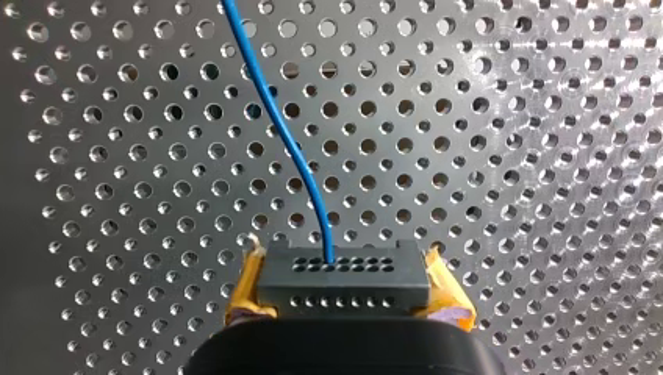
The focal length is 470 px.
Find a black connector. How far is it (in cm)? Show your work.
Location: (344, 289)
Edges: (260, 278), (427, 278)
Apparent size = 427 - 260 = 167 px
True size: about 4.0 cm
Distance = focal length * true size / apparent size = 470 * 4.0 / 167 = 11.3 cm
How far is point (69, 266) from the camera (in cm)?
25.9
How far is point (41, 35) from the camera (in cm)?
22.9
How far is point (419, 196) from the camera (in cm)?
26.8
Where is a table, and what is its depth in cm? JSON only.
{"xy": [507, 157], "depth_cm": 26.0}
